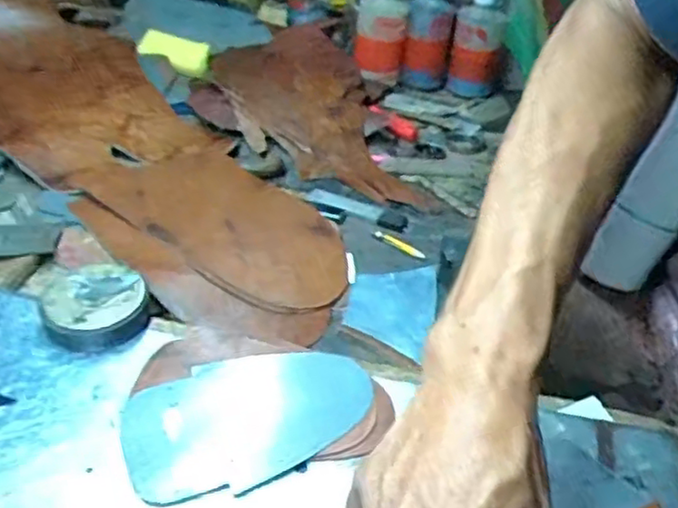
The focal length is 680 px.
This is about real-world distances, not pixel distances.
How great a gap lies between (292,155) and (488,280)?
546 millimetres

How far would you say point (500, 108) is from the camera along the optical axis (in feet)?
3.376

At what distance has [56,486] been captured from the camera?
1.320ft

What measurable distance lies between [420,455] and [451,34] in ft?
2.809

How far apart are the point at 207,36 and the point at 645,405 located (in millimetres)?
1380

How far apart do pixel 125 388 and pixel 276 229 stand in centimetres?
24.1

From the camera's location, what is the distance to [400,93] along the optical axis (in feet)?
3.393

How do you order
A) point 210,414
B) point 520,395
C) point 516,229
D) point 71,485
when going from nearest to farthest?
point 520,395, point 516,229, point 71,485, point 210,414

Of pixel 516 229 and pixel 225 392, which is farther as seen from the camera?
pixel 225 392

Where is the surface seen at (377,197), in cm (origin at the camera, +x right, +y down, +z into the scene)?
(4.4, -6.6, 78.7)

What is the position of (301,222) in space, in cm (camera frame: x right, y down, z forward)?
(-3.7, -3.1, 68.3)

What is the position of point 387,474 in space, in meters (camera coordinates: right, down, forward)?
(0.022, 0.101, 0.312)

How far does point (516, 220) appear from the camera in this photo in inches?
13.15

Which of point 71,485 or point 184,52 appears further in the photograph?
point 184,52

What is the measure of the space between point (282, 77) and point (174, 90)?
151 millimetres

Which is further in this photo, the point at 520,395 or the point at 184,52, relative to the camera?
the point at 184,52

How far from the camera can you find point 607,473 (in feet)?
1.376

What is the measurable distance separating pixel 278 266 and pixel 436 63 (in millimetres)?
568

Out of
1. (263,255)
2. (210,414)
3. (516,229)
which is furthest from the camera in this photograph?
(263,255)

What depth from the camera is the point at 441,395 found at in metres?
0.310

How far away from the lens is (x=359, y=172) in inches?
32.58

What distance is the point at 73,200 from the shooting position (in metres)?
0.685

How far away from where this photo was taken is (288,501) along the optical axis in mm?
404
